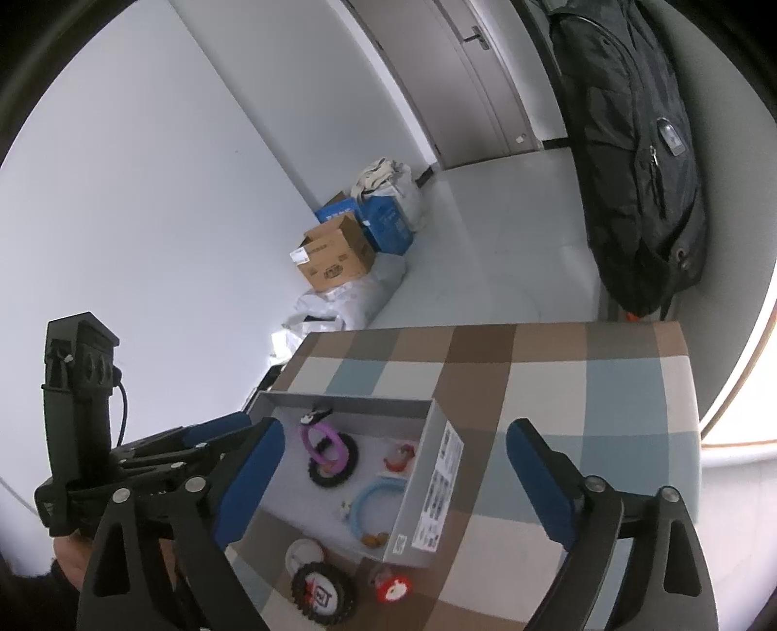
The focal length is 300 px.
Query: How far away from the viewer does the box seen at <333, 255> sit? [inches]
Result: About 42.9 in
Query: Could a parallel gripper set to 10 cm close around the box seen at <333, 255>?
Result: No
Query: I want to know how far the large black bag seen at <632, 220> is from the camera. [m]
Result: About 0.244 m
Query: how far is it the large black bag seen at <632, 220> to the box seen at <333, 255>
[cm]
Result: About 100.3 cm
